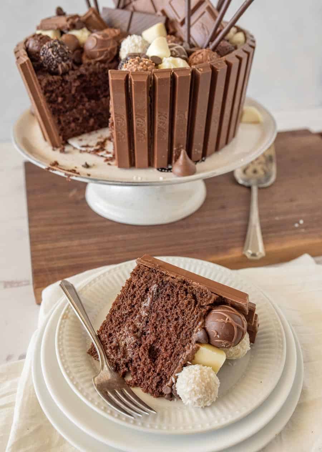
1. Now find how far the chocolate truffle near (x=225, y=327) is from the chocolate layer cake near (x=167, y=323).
5.3 centimetres
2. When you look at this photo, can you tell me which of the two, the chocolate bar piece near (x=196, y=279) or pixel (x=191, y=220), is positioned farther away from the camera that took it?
Pixel (x=191, y=220)
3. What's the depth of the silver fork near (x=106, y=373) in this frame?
49.9 centimetres
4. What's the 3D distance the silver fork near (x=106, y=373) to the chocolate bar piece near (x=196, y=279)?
9.9 centimetres
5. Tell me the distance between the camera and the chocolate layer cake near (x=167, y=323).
51.4 centimetres
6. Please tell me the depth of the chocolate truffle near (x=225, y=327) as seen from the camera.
48.2 centimetres
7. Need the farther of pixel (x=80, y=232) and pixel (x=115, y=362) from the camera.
Pixel (x=80, y=232)
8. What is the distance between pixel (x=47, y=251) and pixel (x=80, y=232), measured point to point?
5.0 centimetres
